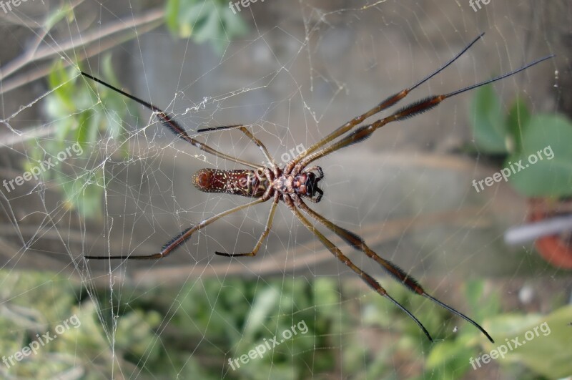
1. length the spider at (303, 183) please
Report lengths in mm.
Around 135 mm long.
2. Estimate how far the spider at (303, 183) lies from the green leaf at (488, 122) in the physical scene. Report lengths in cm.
They're about 7.6 cm apart.
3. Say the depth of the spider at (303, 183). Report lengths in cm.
Maybe 15.9 cm.
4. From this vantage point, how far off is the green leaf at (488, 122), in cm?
19.7 cm or so.
